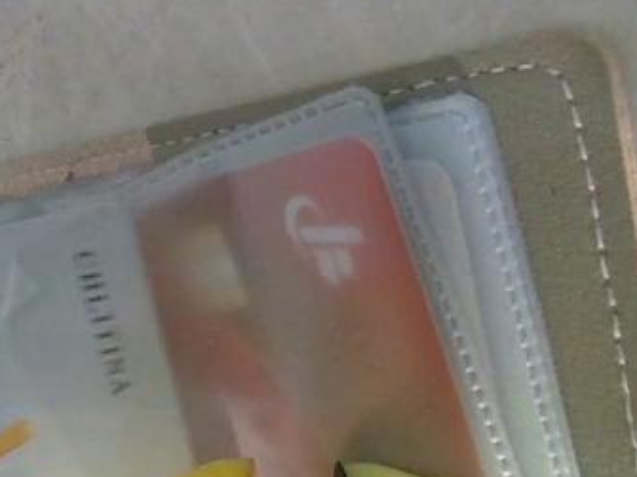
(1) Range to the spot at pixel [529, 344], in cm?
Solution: 8cm
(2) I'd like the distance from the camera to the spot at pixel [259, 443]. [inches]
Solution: 4in
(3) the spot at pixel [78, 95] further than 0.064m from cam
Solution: yes
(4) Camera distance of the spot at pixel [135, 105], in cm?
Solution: 10cm
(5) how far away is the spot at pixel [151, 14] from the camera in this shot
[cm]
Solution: 10cm
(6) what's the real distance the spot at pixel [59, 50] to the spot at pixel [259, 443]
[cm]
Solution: 6cm
